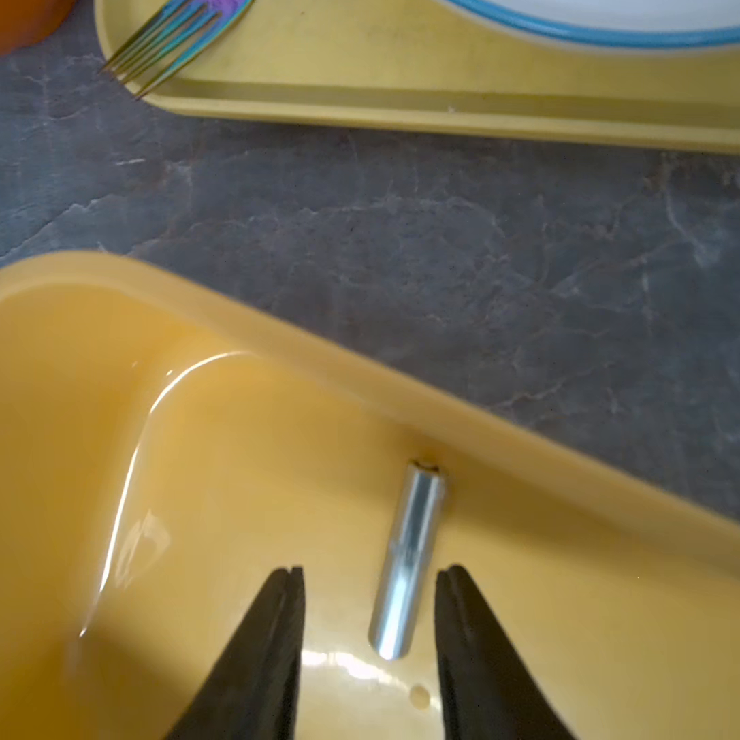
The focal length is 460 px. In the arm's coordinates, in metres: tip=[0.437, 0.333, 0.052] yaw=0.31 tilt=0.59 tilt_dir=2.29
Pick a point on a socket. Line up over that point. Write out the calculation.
Socket: pixel (409, 560)
Spot straight below the gripper: (396, 543)
Offset right in the picture: about 0.003 m
Offset up in the picture: about -0.004 m
Picture right, in the arm's axes = (cos(yaw), sin(yaw)) = (cos(0.31), sin(0.31)) = (0.952, 0.305)
Picture up, in the arm's axes = (-sin(yaw), cos(yaw)) = (-0.305, 0.952)
Move = offset right * picture right + offset up * picture up = 0.003 * (0.952, 0.305) + (-0.004) * (-0.305, 0.952) = (0.004, -0.003) m
New position = tip + move = (0.437, 0.333) + (0.004, -0.003) = (0.441, 0.330) m
Length of the move = sqrt(0.004^2 + (-0.003)^2) = 0.005 m
Lined up before moving (within 0.02 m)? 0.005 < 0.02, so yes
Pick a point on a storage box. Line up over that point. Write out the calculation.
Storage box: pixel (9, 459)
Spot straight below the gripper: (396, 543)
Offset right in the picture: about -0.092 m
Offset up in the picture: about 0.021 m
Picture right, in the arm's axes = (cos(yaw), sin(yaw)) = (cos(0.31), sin(0.31)) = (0.952, 0.305)
Picture up, in the arm's axes = (-sin(yaw), cos(yaw)) = (-0.305, 0.952)
Move = offset right * picture right + offset up * picture up = -0.092 * (0.952, 0.305) + 0.021 * (-0.305, 0.952) = (-0.094, -0.008) m
New position = tip + move = (0.437, 0.333) + (-0.094, -0.008) = (0.343, 0.325) m
Length of the move = sqrt((-0.094)^2 + (-0.008)^2) = 0.094 m
Lined up before moving (within 0.02 m)? 0.094 >= 0.02, so no
